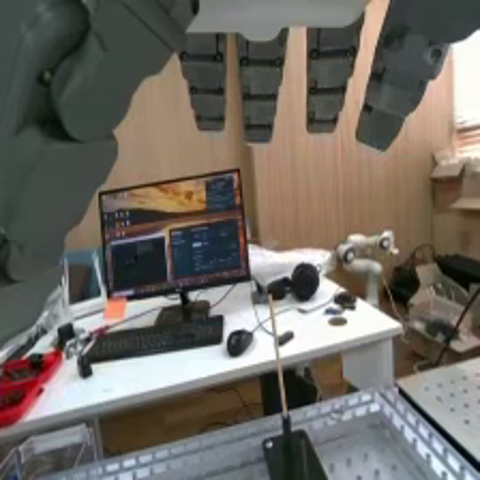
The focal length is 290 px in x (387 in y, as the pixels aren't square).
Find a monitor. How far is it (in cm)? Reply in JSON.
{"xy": [183, 236], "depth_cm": 110.5}
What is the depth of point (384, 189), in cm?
295.1
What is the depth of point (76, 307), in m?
1.384
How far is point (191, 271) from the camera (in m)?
1.103
